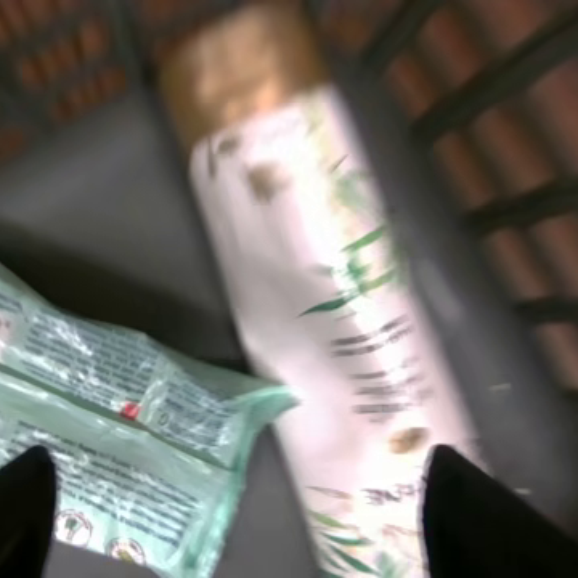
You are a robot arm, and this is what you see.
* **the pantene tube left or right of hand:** right
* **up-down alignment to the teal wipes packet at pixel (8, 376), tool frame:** down by 2.2 centimetres
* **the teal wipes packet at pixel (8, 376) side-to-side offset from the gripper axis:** left by 6.8 centimetres
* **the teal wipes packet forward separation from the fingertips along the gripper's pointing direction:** 6.2 centimetres
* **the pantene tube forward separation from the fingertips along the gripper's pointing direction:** 5.7 centimetres
